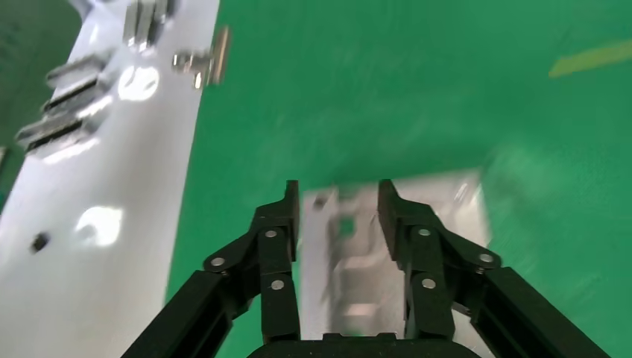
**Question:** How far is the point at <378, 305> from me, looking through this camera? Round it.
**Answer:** about 0.20 metres

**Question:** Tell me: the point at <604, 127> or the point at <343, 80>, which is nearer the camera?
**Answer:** the point at <604, 127>

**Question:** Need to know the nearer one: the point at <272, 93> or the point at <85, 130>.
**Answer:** the point at <272, 93>

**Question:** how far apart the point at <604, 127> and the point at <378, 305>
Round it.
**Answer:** about 0.18 metres

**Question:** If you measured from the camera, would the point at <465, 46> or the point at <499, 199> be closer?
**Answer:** the point at <499, 199>

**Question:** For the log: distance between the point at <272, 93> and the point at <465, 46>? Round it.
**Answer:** about 0.17 metres

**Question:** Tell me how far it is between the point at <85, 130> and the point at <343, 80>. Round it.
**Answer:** about 0.50 metres

